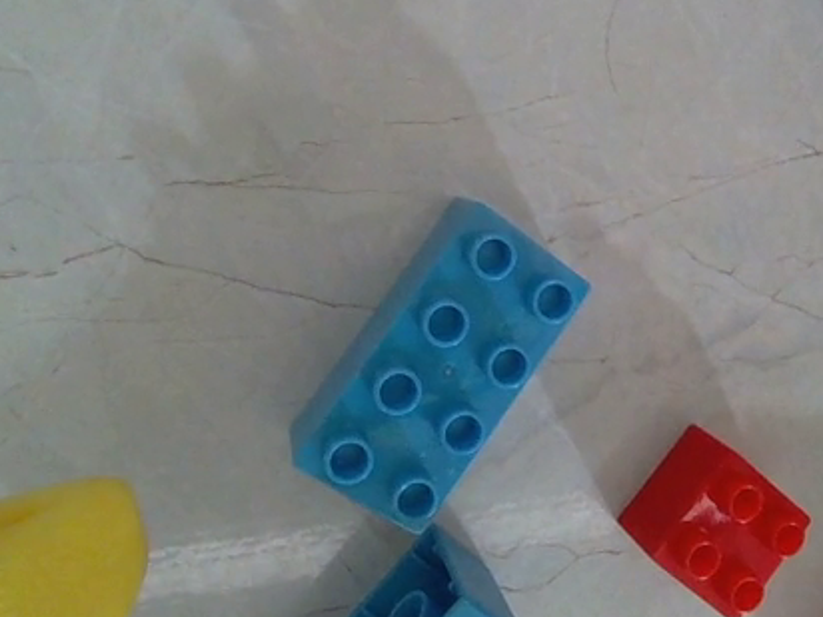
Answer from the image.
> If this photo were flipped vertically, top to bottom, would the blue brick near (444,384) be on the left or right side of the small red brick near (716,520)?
left
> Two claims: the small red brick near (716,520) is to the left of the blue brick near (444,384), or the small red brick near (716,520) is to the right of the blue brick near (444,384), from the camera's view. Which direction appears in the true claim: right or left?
right
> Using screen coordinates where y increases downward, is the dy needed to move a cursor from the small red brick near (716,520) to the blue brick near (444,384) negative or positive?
negative
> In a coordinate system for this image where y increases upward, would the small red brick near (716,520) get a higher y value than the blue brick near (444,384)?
no
